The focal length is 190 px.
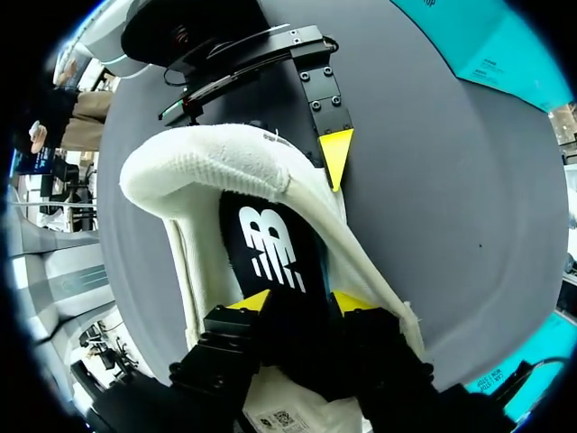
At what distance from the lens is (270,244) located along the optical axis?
0.10 metres

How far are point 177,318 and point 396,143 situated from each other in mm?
309

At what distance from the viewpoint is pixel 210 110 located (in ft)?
0.51

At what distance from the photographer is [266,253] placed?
4.12 inches

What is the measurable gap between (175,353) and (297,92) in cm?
38.6

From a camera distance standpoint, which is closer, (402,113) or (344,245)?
(344,245)

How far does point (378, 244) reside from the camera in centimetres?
13.5

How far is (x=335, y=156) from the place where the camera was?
0.10 metres

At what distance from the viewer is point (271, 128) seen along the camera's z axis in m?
0.14

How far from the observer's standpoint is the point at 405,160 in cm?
12.6

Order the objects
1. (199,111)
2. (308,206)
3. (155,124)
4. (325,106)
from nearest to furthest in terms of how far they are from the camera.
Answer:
(308,206)
(325,106)
(199,111)
(155,124)

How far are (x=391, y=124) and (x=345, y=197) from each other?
0.07 meters

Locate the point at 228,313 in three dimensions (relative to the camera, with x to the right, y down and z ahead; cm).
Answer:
(-3.5, 4.4, 7.8)

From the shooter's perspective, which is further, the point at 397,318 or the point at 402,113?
the point at 402,113

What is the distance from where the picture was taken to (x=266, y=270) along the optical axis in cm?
10.6

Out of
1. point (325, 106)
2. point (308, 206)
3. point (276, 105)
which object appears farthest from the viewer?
point (276, 105)

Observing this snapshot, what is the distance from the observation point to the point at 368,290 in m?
0.08

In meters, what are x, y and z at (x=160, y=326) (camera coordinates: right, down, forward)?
(-0.220, 0.161, 0.196)

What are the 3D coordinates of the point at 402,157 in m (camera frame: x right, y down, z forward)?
(0.078, -0.050, 0.127)

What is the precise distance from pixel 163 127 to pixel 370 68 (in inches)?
9.56

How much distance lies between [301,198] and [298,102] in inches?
4.64

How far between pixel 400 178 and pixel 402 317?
0.10 metres
